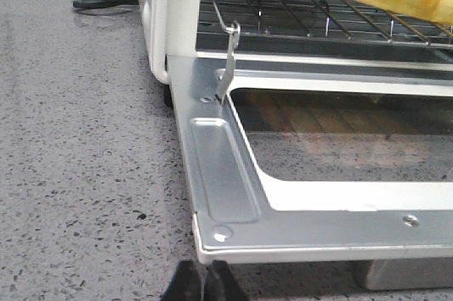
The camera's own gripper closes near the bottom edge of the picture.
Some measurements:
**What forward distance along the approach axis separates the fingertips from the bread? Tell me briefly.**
Estimated 6.5 inches.

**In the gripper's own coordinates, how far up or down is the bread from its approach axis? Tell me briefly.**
About 3.0 inches up.

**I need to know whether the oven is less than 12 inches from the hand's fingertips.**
Yes

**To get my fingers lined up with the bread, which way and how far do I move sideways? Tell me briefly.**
Estimate: 5.8 inches right.

